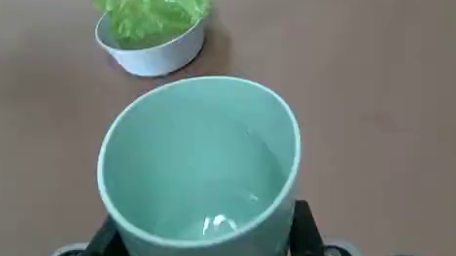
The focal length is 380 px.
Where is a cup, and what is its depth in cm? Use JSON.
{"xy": [198, 159], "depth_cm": 16.5}
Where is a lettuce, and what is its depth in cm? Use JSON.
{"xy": [153, 1], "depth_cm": 41.4}
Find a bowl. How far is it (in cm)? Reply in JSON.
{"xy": [157, 60], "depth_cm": 37.1}
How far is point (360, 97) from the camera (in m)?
0.333
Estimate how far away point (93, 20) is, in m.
0.503
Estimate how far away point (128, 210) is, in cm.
13.9
